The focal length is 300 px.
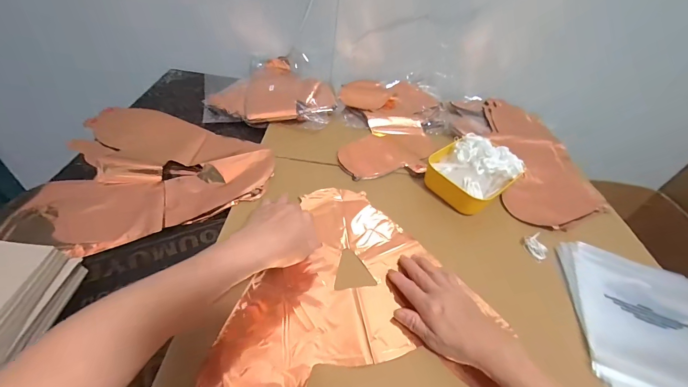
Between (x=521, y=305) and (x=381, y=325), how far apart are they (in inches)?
9.55

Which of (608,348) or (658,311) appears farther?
(658,311)

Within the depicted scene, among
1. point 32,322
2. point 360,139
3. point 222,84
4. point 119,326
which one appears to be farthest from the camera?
point 222,84

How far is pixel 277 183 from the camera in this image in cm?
55.1

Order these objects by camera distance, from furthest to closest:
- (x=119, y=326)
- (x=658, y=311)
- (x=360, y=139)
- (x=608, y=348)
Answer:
1. (x=360, y=139)
2. (x=658, y=311)
3. (x=608, y=348)
4. (x=119, y=326)

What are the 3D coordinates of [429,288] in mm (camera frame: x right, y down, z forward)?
(115, 128, 400)

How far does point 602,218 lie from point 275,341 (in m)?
0.67

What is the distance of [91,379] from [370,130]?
62.6 centimetres

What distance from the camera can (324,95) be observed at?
759 millimetres

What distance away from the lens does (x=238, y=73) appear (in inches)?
34.87

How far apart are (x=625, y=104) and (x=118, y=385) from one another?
66.61 inches

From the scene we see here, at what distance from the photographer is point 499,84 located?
2.827ft

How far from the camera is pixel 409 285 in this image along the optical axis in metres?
0.42

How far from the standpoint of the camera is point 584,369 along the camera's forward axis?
0.39 meters

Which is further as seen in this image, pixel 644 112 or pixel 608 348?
pixel 644 112

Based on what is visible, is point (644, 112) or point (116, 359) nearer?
point (116, 359)

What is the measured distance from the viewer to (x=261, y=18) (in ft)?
2.63

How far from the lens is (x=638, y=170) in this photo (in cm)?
121.3

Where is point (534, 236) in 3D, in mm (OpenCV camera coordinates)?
(339, 77, 529)

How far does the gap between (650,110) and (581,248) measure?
1028 millimetres

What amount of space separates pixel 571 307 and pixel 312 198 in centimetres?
43.9

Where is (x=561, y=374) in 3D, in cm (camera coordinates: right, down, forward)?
(28.4, 23.7, 38.9)

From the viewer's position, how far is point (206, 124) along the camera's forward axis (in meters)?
0.68
